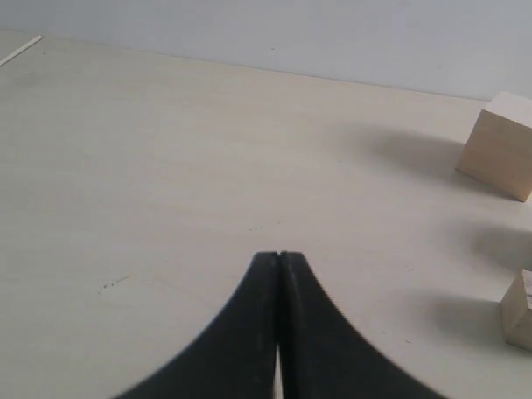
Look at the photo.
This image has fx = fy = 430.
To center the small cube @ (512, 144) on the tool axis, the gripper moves 23.8 cm right and 6.0 cm down.
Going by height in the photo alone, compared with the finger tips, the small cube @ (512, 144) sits higher.
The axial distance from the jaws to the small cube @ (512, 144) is 32.5 cm.
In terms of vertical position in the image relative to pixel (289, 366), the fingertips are further up.
